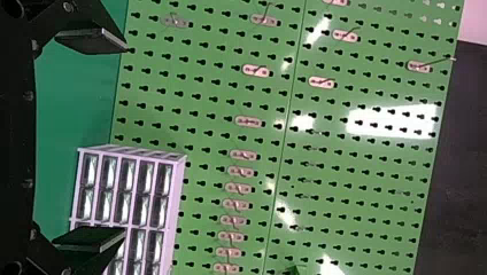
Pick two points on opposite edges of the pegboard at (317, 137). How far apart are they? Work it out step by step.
Physical span ~ 99.3 cm
Edge pixels: (113, 137), (437, 137)
Span in pixels = 437 - 113 = 324 px
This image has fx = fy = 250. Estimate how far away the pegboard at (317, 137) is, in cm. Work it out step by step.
Distance from the camera = focal length * physical span / span in pixels = 250 * 99.3 / 324 = 76.6 cm
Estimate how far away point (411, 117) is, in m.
0.769
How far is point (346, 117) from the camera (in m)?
0.752
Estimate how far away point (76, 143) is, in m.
0.544
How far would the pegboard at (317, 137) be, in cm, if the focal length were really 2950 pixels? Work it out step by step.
Distance from the camera = focal length * physical span / span in pixels = 2950 * 99.3 / 324 = 904.1 cm
